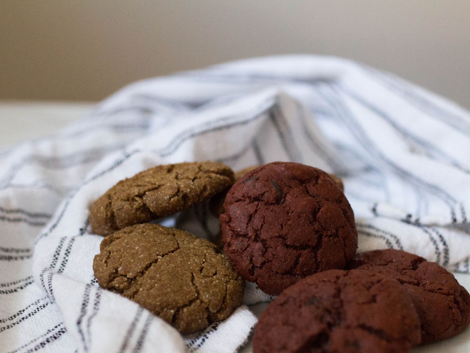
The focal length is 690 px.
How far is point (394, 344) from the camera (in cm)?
26.9
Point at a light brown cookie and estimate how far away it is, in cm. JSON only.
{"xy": [170, 275], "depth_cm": 30.8}
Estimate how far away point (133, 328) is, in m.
0.28
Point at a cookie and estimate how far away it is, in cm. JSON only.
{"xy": [336, 337], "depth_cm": 26.9}
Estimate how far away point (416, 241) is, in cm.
37.0
